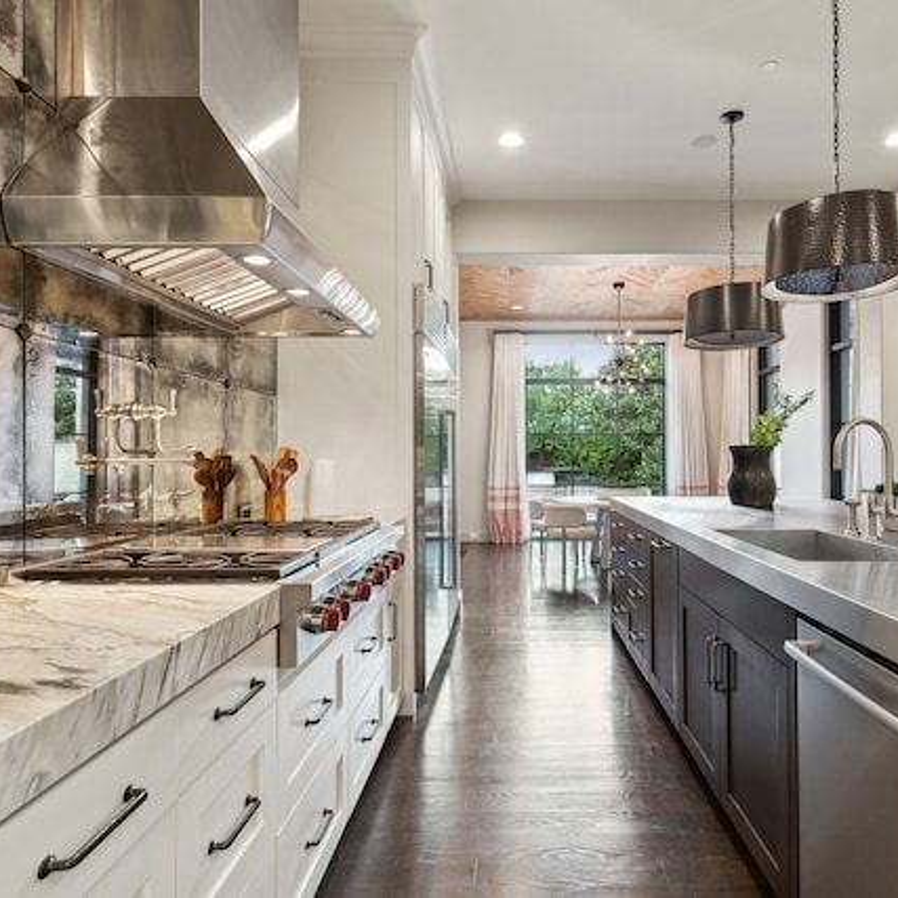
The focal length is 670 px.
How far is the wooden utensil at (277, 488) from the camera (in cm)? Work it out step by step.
Edges: (255, 454), (270, 522)
True size ≈ 28.4 cm
Size in pixels = sqrt((270 - 255)^2 + (522 - 454)^2) = 70 px
Depth = focal length * true size / size in pixels = 670 * 28.4 / 70 = 271.8 cm
